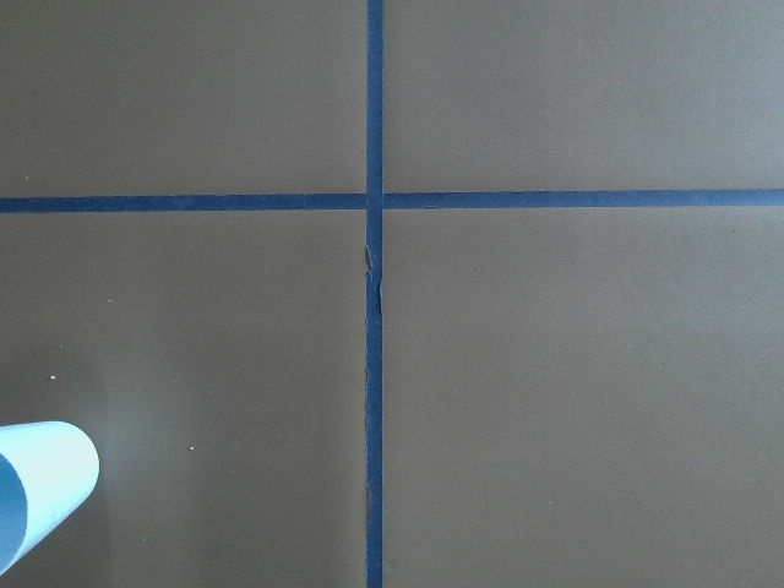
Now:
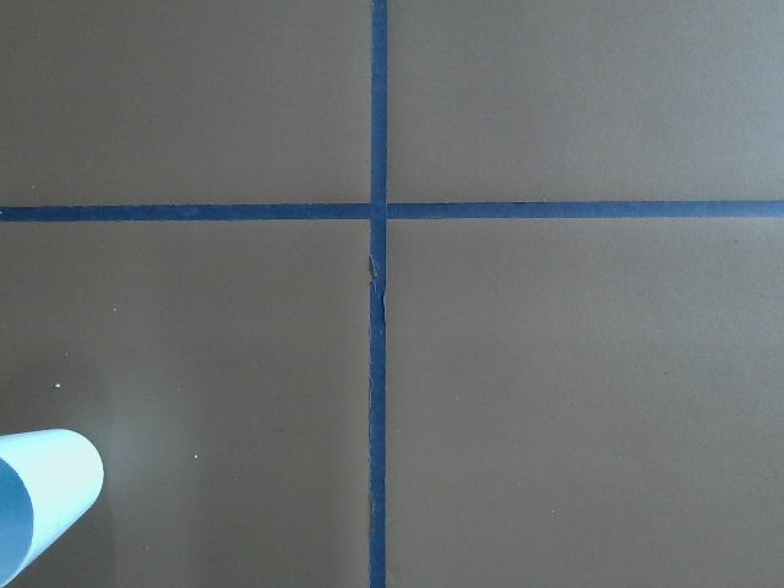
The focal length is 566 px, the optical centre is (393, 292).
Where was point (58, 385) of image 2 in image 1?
[53, 376]
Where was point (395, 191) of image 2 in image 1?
[391, 181]
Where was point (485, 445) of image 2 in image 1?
[482, 436]
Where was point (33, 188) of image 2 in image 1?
[27, 178]
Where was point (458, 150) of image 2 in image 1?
[455, 139]
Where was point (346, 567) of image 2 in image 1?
[342, 559]
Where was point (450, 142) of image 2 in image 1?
[446, 131]
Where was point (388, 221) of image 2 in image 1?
[385, 211]
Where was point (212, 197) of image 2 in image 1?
[207, 188]
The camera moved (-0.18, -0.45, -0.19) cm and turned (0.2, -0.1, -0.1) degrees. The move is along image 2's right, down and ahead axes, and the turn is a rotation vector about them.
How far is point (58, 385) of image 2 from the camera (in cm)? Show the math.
Same point in image 1: (53, 376)
Lens distortion: small
With the camera's turn undone = (53, 376) rotated by (-0.2, 0.1, 0.1) degrees = (54, 377)
Parallax in y = 377 − 385 = -8 px, too small to triangulate
Estimated depth ≈ 36.4 cm
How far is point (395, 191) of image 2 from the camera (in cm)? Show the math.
Same point in image 1: (391, 181)
Lens distortion: small
With the camera's turn undone = (391, 181) rotated by (-0.2, 0.1, 0.1) degrees = (392, 183)
Parallax in y = 183 − 191 = -8 px, too small to triangulate
Estimated depth ≈ 35.9 cm
